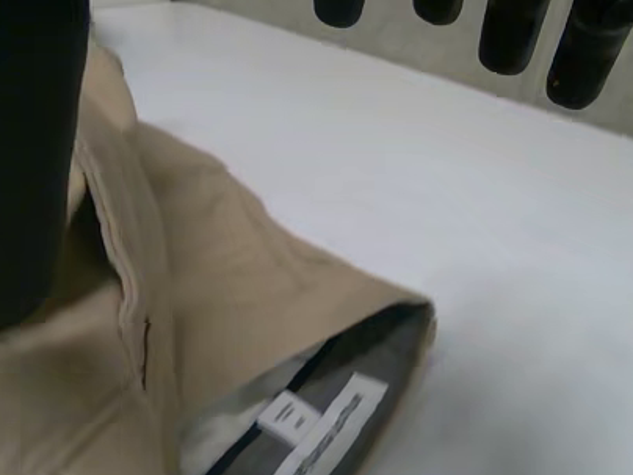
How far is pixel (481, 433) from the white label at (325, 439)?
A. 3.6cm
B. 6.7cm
B
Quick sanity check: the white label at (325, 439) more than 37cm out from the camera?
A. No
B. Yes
A
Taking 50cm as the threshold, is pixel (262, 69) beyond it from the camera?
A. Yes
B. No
A
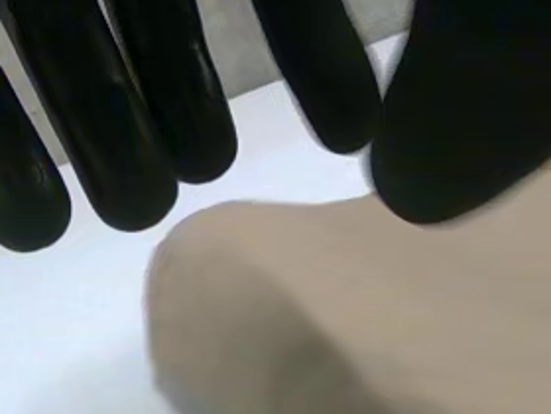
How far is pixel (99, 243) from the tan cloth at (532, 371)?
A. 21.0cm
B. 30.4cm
B
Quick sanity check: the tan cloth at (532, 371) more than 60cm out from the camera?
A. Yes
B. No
B
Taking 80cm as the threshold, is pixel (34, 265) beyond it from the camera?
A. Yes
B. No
B
